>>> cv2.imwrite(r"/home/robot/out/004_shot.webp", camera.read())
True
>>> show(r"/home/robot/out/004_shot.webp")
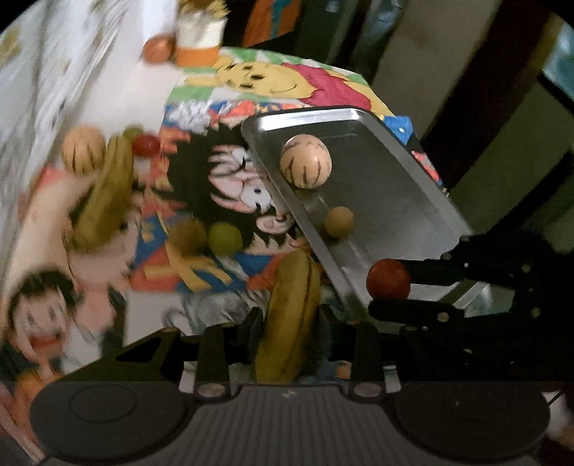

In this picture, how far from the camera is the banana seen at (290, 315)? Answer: 132 mm
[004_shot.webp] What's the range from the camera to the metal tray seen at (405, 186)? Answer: 300 mm
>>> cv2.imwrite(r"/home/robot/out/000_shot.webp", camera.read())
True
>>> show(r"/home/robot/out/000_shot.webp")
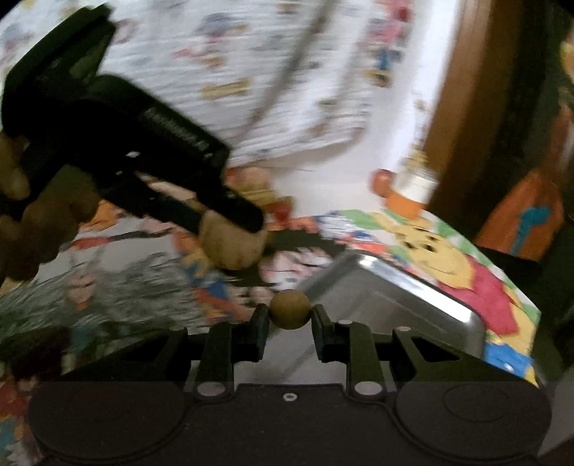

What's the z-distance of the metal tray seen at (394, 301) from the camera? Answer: 282 mm
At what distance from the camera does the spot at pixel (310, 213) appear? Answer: 416 mm
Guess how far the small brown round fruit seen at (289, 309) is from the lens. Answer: 125 mm
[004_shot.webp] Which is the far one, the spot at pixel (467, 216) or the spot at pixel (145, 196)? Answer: the spot at pixel (467, 216)
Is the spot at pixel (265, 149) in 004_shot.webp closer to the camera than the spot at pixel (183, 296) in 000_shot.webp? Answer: nope
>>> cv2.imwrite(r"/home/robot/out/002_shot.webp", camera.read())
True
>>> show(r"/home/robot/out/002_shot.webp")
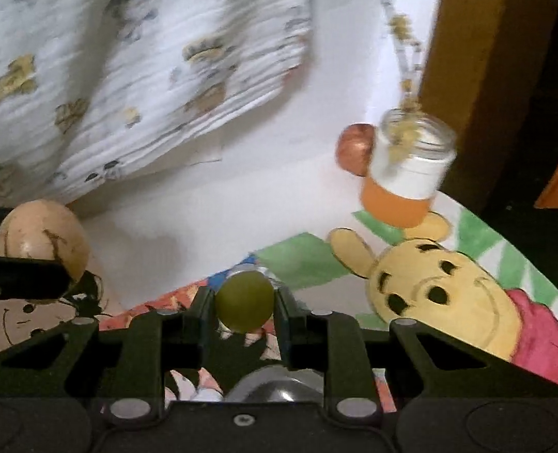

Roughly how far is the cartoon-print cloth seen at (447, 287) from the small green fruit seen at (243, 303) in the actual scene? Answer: 270 mm
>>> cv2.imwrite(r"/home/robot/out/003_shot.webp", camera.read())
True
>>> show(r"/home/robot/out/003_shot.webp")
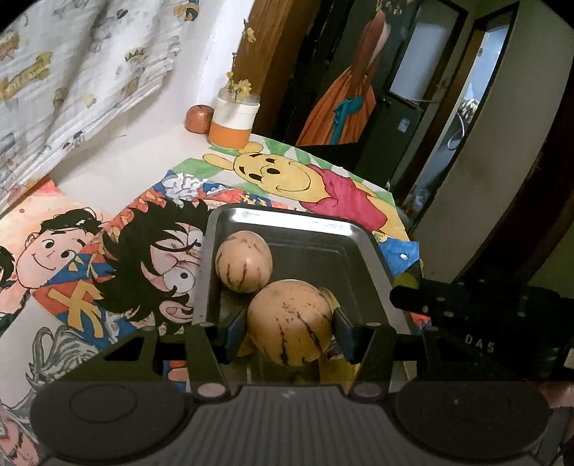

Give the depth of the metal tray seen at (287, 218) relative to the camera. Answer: 324 mm
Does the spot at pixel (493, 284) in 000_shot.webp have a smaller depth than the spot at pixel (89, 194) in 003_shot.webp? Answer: nope
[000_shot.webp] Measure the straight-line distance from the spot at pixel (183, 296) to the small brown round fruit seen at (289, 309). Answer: 139 mm
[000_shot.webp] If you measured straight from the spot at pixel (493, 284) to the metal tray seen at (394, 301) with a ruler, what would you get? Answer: 256 mm
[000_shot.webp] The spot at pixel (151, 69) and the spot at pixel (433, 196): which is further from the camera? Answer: the spot at pixel (433, 196)
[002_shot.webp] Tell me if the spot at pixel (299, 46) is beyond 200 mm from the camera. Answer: yep
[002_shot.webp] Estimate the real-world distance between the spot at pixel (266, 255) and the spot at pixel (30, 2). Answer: 285 mm
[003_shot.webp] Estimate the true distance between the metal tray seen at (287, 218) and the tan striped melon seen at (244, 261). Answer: 127 mm
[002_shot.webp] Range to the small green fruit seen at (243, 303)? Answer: 145 mm
